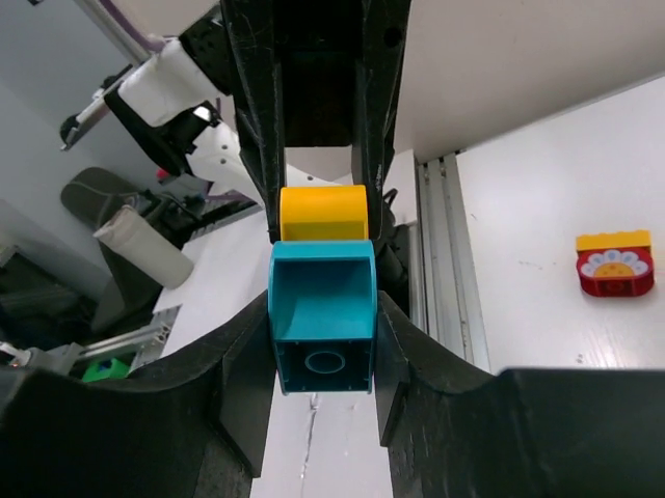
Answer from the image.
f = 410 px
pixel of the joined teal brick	[322, 331]
